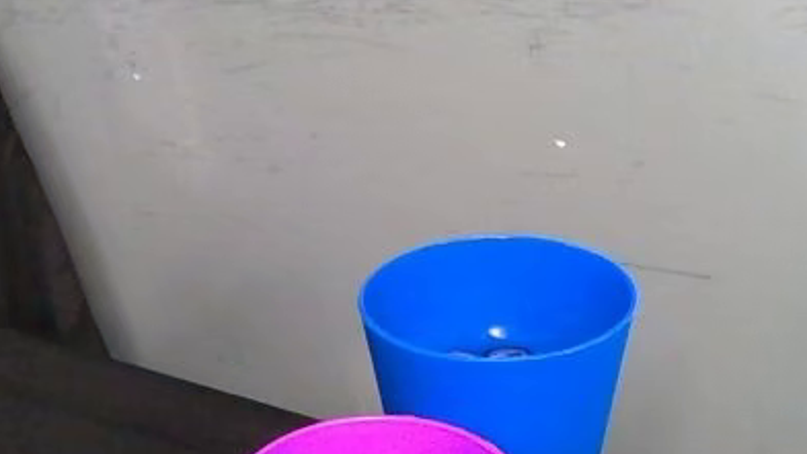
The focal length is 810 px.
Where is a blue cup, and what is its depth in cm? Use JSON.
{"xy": [495, 335], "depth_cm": 27.5}
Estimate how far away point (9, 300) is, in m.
0.891
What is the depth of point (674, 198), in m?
0.526
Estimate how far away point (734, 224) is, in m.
0.514
